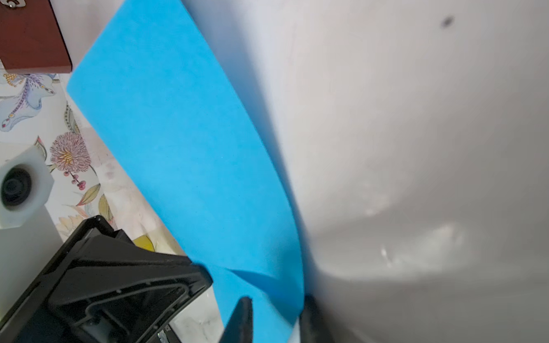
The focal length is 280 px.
Query: Can you measure the spot at pixel 506,3 to the spot at pixel 280,333 (centimetres)? Digits only.
Result: 11.8
Query: Can you tell how much farther the camera is from the spot at pixel 265,313 than from the spot at pixel 439,316 (centimetres)? Digits only.
Result: 5.9
Query: Need depth of the spot at pixel 436,339 from the camera. I need it in centimetres. Digits only.
Result: 6.2
Query: Could you check which is nearer to the camera, the spot at pixel 288,87 or the spot at pixel 506,3?
Result: spot at pixel 506,3
Query: Compare the depth of the spot at pixel 280,333 and the spot at pixel 135,261. Which is farther?
Result: spot at pixel 135,261
Query: How far from the spot at pixel 439,316 is the spot at pixel 265,313 (centimetres)? Digits only.
Result: 7.5
